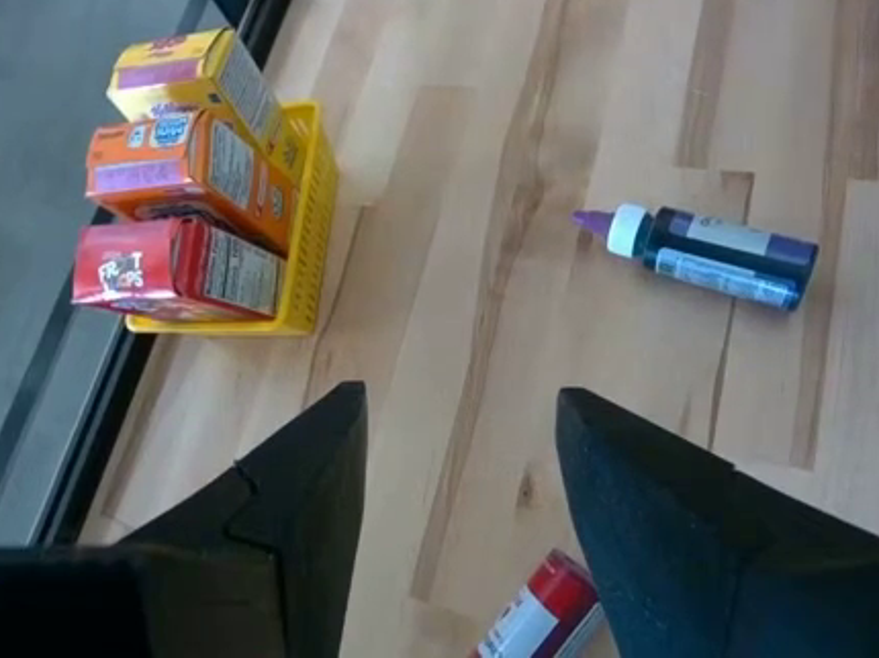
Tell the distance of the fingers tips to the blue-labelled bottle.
Approx. 26 cm.
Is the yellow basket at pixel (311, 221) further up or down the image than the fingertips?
Up.
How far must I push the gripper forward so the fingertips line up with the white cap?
Approx. 25 cm.
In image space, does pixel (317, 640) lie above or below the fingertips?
Below.
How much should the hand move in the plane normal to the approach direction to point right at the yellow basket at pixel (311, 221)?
7 cm to the left, then 4 cm down.
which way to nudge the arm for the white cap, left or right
Right.
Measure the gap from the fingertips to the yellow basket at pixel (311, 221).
Approx. 31 cm.
